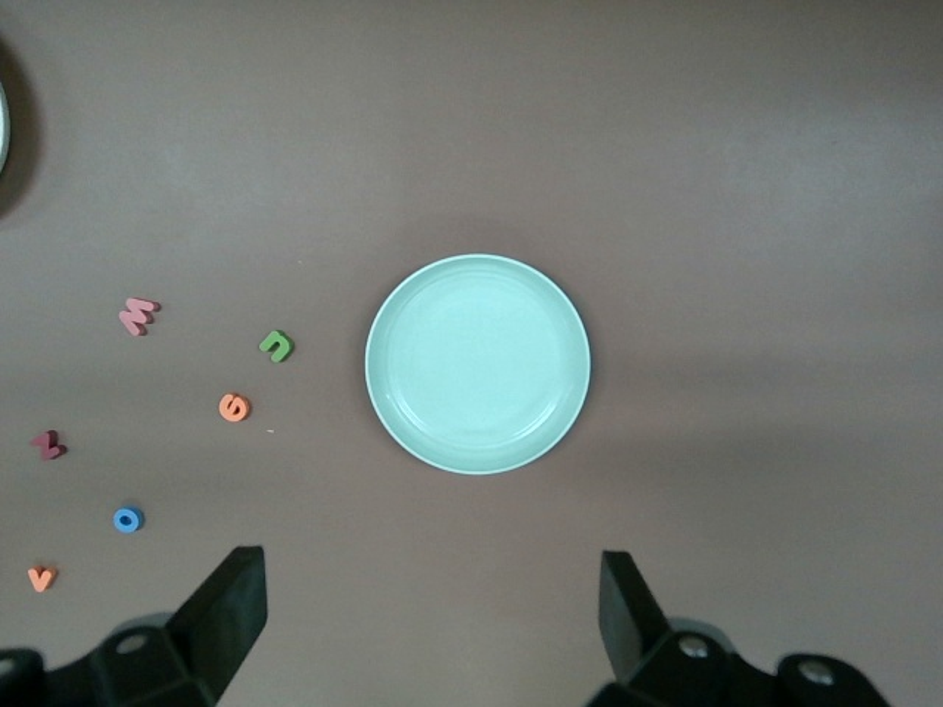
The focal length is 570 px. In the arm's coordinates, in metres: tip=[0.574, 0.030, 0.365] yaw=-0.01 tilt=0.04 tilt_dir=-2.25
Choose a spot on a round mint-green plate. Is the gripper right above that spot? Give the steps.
Round mint-green plate: pixel (476, 345)
Where the gripper would land: (470, 361)
Error right in the picture ≈ 0.006 m
Error up in the picture ≈ 0.014 m
Picture right, in the arm's axes = (cos(yaw), sin(yaw)) = (cos(-0.01), sin(-0.01)) = (1.000, -0.010)
Picture up, in the arm's axes = (-sin(yaw), cos(yaw)) = (0.010, 1.000)
Move = error right × picture right + error up × picture up = 0.006 × (1.000, -0.010) + 0.014 × (0.010, 1.000) = (0.006, 0.014) m
New position = tip + move = (0.574, 0.030) + (0.006, 0.014) = (0.580, 0.044) m
Distance to move = √(0.006² + 0.014²) = 0.015 m
Lined up (within 0.02 m)? 0.015 < 0.02, so yes
